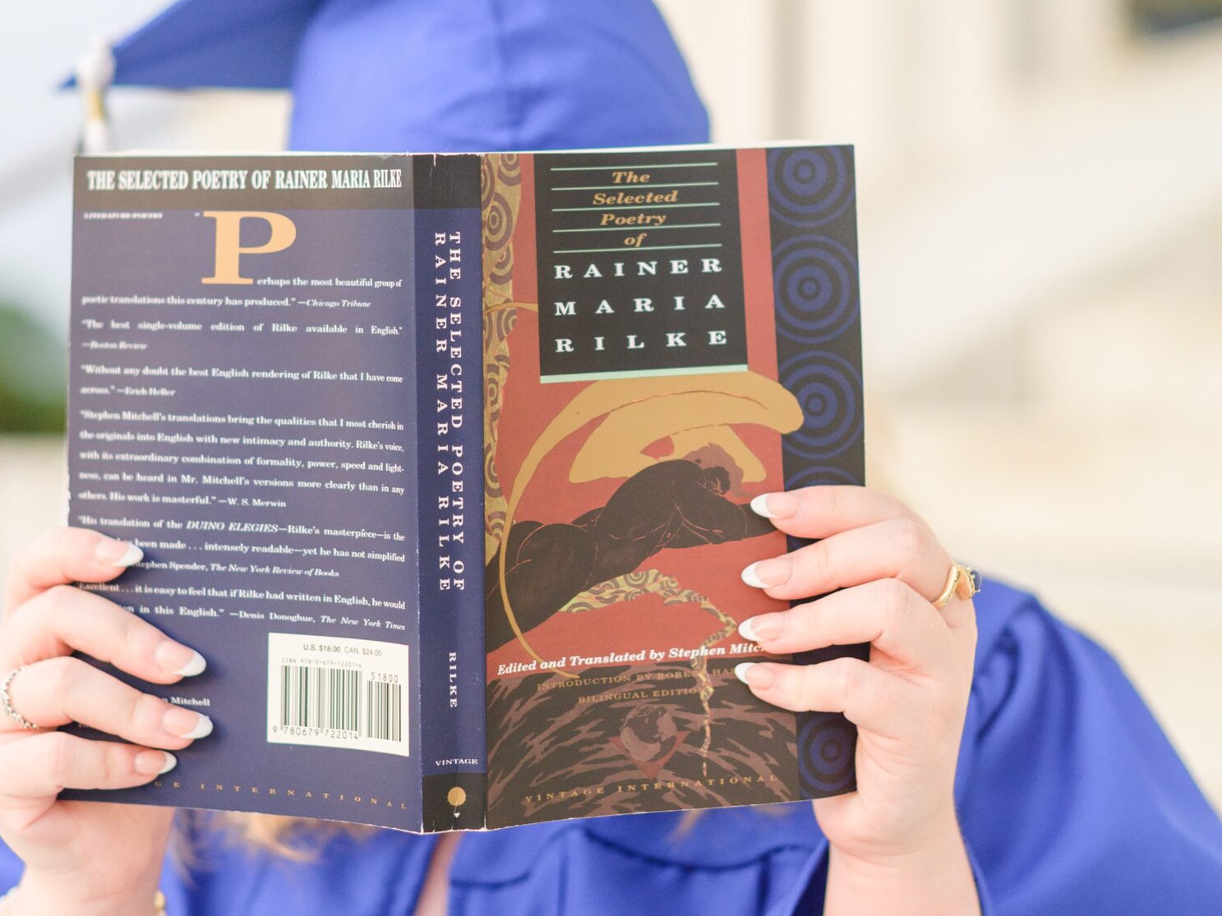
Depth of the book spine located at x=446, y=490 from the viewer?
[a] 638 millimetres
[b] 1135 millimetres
[a]

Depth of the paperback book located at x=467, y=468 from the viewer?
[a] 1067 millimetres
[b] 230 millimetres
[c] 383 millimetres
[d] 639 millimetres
[d]

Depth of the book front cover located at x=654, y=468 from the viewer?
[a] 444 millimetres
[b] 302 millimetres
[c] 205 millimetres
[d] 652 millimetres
[d]

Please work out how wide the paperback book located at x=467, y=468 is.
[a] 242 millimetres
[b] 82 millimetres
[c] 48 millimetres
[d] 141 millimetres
[a]

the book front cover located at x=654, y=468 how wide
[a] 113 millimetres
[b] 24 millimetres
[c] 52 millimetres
[a]

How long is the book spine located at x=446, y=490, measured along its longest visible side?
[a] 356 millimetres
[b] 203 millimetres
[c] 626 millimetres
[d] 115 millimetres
[b]

